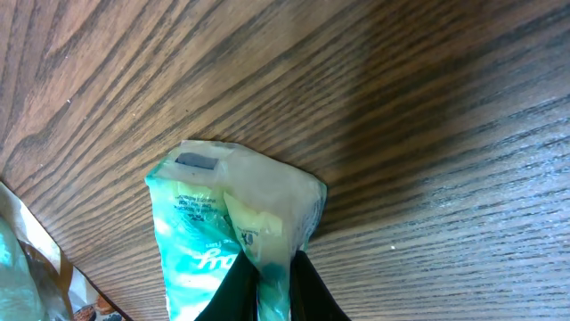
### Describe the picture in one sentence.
Dark gripper tips are at a small, shiny teal and white packet on a brown wood-grain surface, with another wrapped item partly visible at the left edge.

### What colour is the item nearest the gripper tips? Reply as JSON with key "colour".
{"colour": "teal"}

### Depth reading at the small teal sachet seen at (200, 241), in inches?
3.5 inches.

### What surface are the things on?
They are on a brown surface with a wood grain.

